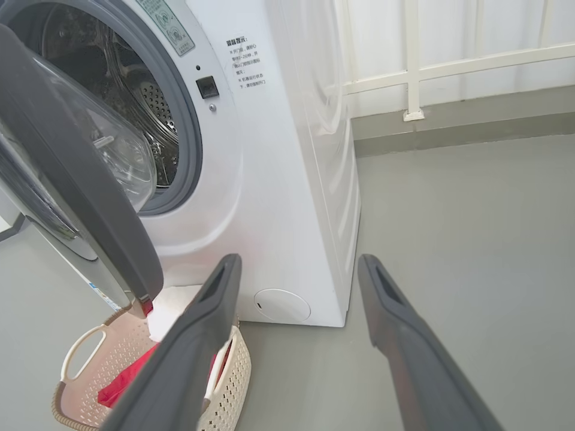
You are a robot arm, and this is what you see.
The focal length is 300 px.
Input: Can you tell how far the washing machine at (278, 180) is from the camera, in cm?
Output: It's 35.8 cm away.
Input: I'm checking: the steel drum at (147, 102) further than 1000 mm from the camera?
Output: No.
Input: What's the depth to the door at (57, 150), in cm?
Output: Approximately 18.2 cm.
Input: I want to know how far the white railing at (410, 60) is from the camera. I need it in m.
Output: 0.902 m or so.
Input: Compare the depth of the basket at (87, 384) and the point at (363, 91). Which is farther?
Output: The point at (363, 91) lies farther out.
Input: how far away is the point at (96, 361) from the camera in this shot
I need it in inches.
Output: Approximately 19.8 in.
